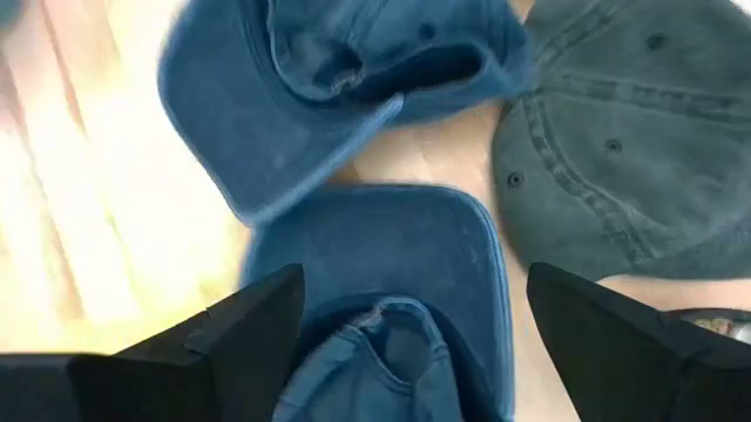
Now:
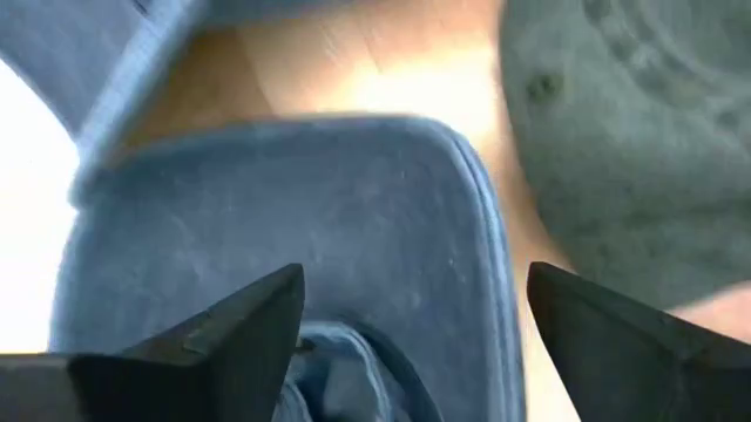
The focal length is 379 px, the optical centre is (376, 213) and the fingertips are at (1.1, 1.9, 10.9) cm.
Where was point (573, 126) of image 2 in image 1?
[529, 199]
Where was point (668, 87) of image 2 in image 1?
[572, 184]
